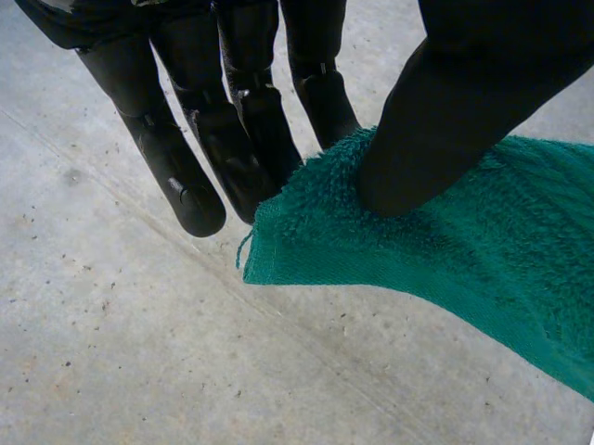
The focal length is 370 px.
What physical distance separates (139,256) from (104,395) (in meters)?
0.243

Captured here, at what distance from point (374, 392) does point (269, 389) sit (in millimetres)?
173

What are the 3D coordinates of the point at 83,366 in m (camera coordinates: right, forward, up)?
(-0.355, 0.599, -0.234)

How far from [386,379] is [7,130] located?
96.1 cm

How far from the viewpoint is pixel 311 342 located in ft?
2.073

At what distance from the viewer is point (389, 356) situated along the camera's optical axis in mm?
626

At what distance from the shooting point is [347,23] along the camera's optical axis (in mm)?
1053

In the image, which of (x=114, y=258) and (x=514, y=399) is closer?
(x=514, y=399)

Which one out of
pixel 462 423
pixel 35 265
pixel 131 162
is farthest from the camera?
pixel 131 162

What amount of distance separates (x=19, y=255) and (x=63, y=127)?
1.047 feet

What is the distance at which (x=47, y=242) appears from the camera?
698 millimetres

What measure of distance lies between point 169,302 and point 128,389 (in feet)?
0.496

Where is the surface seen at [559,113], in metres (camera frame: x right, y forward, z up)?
(0.661, 0.914, 0.285)

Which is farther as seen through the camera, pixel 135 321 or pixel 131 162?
pixel 131 162

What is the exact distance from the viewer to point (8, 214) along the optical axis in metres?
0.721

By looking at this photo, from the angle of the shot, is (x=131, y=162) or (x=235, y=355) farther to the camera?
(x=131, y=162)

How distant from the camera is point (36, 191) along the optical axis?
29.48 inches

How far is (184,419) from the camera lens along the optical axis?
0.569 m

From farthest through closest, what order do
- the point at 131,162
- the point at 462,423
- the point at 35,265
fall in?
the point at 131,162, the point at 35,265, the point at 462,423

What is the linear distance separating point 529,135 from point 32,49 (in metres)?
1.281

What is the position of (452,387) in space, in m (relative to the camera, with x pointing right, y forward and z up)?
(0.259, 0.606, -0.273)

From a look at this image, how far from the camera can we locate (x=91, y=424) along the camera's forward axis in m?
0.561

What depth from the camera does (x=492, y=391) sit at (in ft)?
1.987
